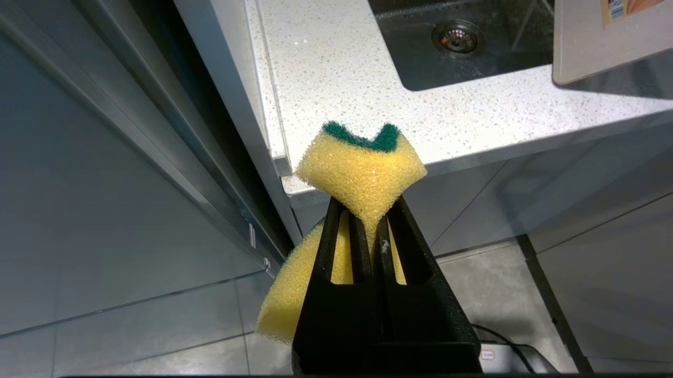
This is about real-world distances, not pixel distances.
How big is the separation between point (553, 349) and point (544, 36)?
3.062ft

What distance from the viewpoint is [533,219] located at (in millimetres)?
873

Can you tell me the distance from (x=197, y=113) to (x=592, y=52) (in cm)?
43.8

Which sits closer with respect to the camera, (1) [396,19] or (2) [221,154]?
(2) [221,154]

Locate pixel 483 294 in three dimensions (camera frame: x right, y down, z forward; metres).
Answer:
(0.484, 0.343, 1.152)

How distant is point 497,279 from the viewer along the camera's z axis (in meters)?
1.171

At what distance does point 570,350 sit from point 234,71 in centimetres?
128.0

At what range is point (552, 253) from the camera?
101.3 cm

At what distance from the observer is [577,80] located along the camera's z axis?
0.404m

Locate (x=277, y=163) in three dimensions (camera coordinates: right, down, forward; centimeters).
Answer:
(-6.2, -3.0, 33.5)

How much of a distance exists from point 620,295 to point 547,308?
1.129 feet

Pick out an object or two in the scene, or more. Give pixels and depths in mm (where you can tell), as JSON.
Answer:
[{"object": "tiled floor", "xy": [158, 336]}, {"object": "white speckled counter", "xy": [336, 79], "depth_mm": 418}]

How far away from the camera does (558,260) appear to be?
99.6cm

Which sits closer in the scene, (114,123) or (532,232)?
(114,123)

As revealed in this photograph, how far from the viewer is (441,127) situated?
15.33 inches

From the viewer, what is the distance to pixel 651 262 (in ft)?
2.320

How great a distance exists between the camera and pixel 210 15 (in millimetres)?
180

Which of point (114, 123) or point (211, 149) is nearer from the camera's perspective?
point (114, 123)
